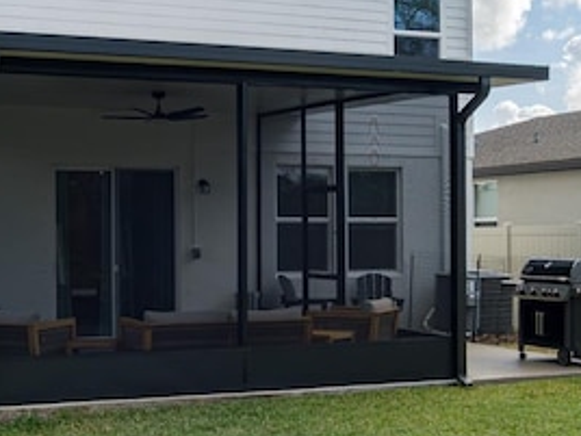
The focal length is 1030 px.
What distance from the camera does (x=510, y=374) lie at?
9938mm

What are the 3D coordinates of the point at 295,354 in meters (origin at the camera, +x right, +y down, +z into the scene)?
(0.04, 1.17, 8.82)

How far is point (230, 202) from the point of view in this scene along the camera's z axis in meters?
12.4

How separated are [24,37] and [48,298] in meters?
4.79

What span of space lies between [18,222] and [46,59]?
412 cm

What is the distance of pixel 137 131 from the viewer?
11.9 meters

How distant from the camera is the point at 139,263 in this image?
1186 cm

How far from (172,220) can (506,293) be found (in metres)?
4.43

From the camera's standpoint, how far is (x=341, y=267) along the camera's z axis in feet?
38.4

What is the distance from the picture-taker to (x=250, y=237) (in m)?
12.2

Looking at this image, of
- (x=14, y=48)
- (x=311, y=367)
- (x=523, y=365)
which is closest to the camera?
(x=14, y=48)

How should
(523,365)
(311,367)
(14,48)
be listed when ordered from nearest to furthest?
(14,48)
(311,367)
(523,365)

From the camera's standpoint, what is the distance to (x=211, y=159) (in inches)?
484

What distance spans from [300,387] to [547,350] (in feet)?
12.4

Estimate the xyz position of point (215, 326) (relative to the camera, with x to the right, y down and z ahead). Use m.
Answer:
(-0.65, 0.93, 8.79)

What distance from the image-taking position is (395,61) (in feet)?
28.5

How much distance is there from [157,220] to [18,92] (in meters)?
2.58

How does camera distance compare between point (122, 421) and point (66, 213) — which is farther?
point (66, 213)

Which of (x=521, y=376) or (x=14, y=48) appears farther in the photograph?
(x=521, y=376)

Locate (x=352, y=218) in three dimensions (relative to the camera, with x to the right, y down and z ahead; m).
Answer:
(0.73, 0.00, 12.46)

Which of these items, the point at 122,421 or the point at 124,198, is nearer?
the point at 122,421

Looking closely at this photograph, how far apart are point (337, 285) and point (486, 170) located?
383 inches

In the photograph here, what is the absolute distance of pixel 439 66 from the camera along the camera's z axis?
348 inches
